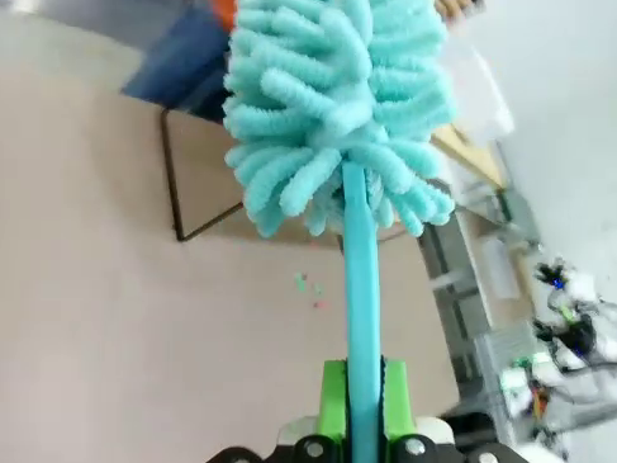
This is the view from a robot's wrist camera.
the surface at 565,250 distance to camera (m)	3.052
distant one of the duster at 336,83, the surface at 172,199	surface at 172,199
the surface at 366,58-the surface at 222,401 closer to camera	surface at 366,58
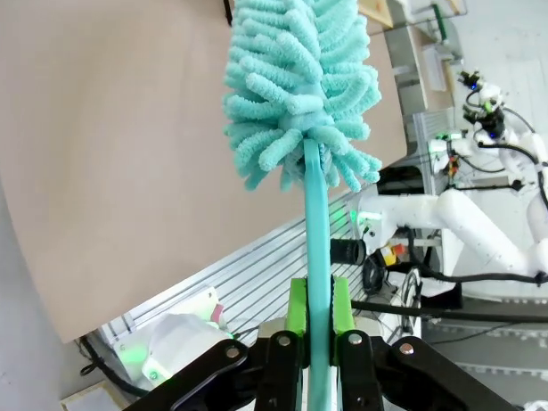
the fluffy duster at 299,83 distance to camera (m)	0.138
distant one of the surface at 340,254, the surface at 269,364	surface at 340,254
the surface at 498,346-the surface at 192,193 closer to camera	surface at 192,193
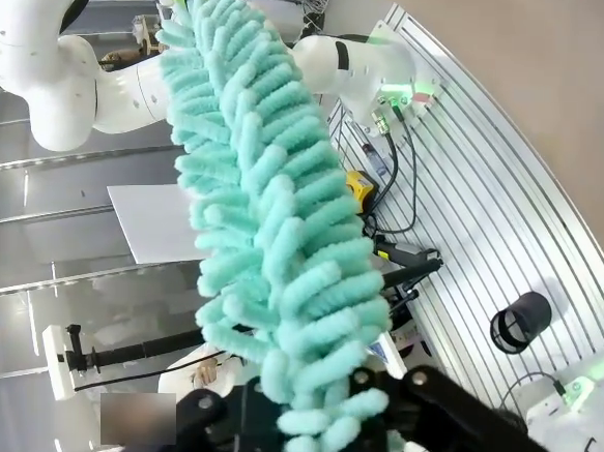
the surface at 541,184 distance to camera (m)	0.536
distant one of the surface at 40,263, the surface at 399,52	surface at 40,263
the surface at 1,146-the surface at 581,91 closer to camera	surface at 581,91
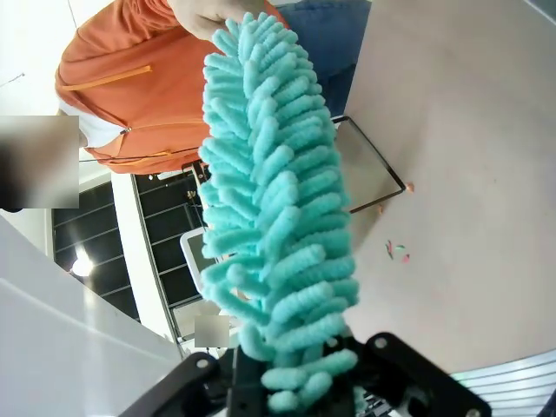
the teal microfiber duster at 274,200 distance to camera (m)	0.109
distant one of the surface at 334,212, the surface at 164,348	surface at 164,348
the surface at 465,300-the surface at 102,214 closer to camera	surface at 465,300
